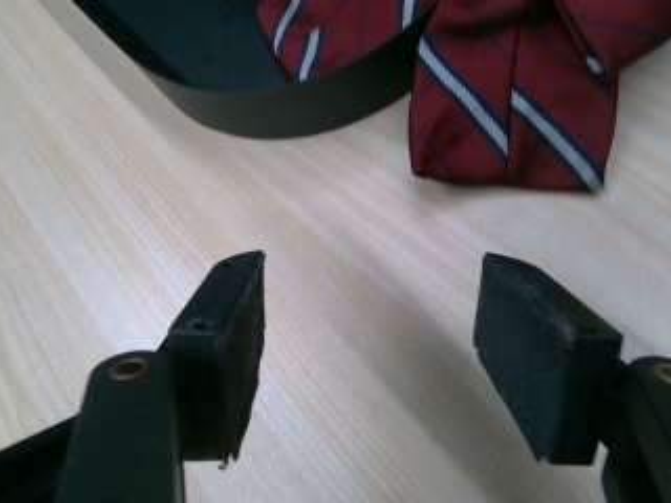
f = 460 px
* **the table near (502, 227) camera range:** 14.7 cm
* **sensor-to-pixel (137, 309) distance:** 16.7 cm
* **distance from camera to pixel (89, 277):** 17.6 cm
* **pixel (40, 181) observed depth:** 19.8 cm
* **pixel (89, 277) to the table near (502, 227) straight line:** 15.4 cm
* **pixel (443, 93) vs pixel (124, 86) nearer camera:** Pixel (443, 93)
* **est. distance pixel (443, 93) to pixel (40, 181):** 17.4 cm
